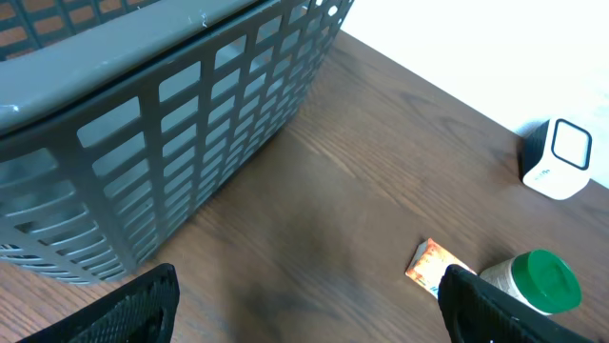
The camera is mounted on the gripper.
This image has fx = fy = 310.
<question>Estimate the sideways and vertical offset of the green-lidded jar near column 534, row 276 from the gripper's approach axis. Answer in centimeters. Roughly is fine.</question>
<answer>Right by 25 cm, down by 18 cm.</answer>
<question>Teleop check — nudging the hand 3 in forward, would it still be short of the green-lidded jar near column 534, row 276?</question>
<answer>Yes.</answer>
